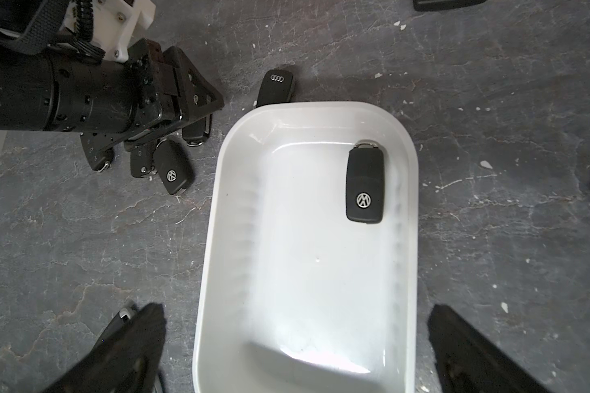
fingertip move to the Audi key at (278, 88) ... Left by 0.025 metres, up by 0.023 metres, forward by 0.225 metres.
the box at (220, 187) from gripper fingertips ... 0.162 metres.
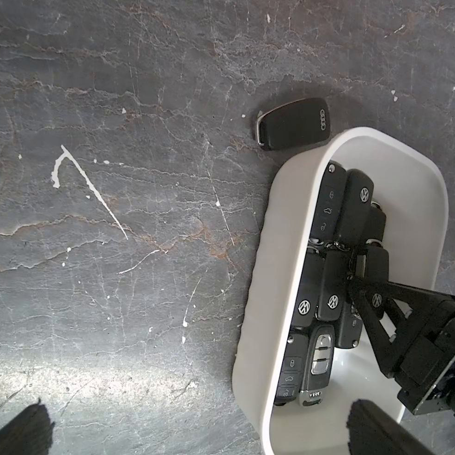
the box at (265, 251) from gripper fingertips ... 0.170 metres.
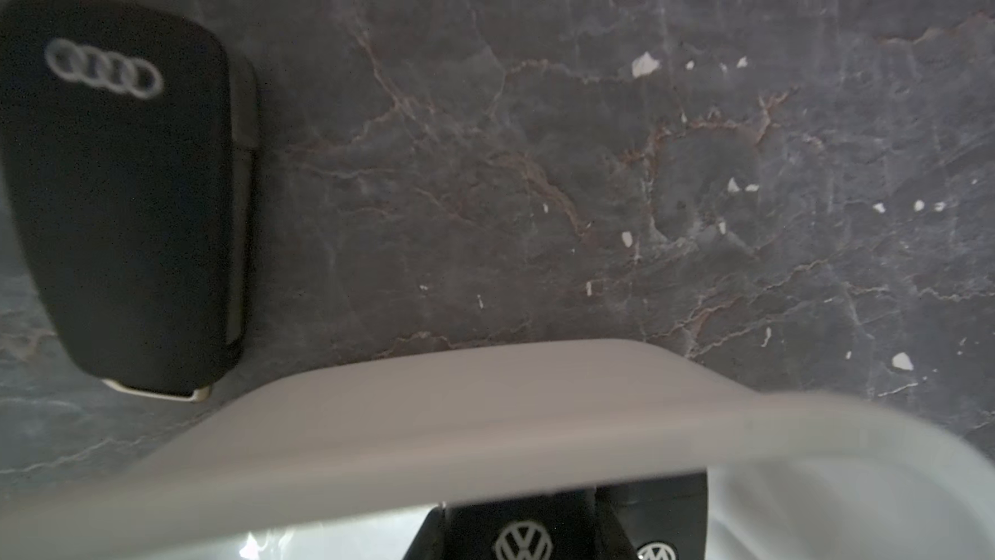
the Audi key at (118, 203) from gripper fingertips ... 0.104 metres.
